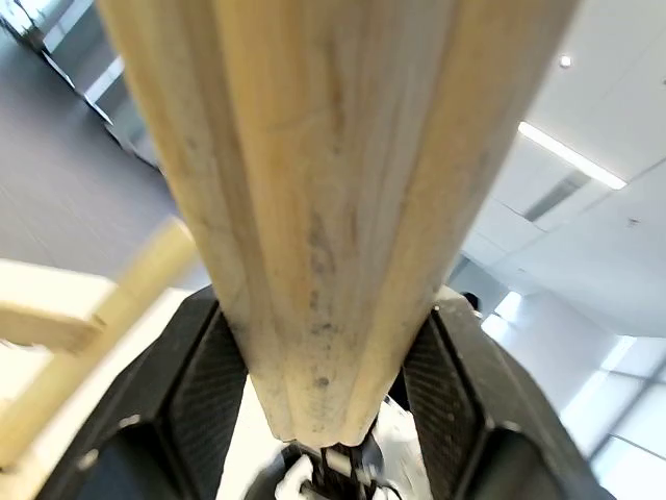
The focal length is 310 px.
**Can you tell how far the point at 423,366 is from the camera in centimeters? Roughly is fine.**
roughly 7 cm

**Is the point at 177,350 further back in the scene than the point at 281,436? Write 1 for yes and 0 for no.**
0

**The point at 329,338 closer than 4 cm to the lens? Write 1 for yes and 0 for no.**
0

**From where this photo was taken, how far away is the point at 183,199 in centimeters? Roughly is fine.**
roughly 5 cm

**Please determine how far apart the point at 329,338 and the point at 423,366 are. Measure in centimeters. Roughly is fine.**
roughly 2 cm

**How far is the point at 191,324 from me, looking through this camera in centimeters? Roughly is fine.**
roughly 7 cm

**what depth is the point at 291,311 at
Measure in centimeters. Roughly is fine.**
roughly 6 cm

